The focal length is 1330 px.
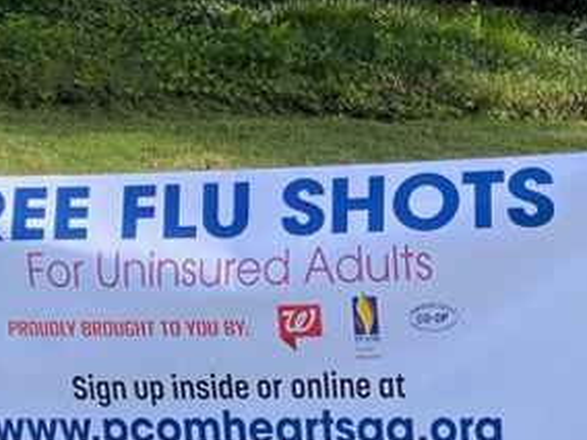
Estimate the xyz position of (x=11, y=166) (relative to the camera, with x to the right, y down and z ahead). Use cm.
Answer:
(-176, -33, 831)

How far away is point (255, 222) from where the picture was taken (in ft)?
11.9

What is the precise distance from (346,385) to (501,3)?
1400cm

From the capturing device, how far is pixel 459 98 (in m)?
10.6

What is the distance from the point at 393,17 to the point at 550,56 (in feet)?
4.89

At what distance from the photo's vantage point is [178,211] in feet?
12.1

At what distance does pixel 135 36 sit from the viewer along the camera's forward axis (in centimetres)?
1189

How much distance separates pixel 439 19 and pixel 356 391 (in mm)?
9761

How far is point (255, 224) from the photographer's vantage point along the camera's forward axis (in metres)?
3.63

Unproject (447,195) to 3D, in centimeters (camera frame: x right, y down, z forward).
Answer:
(41, -7, 356)

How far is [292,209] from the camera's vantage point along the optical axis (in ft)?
11.9

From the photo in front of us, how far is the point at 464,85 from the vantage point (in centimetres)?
1067

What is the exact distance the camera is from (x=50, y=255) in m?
3.70

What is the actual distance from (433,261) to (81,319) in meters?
0.99

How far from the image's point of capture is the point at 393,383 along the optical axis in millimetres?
3594

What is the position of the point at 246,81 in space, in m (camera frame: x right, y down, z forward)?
(-0.37, -1.10, 10.67)

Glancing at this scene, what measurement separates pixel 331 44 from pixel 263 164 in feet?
10.8
